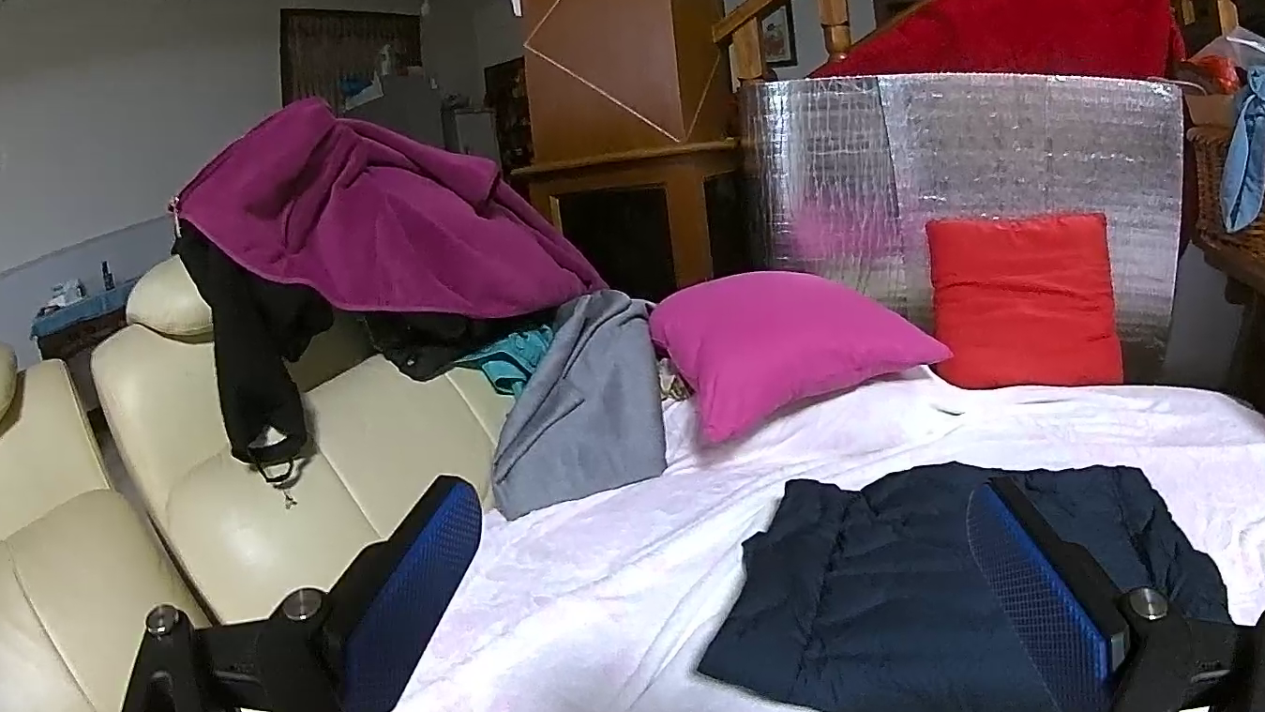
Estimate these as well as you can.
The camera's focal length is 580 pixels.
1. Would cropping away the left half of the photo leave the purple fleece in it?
no
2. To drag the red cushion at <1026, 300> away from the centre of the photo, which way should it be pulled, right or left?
right
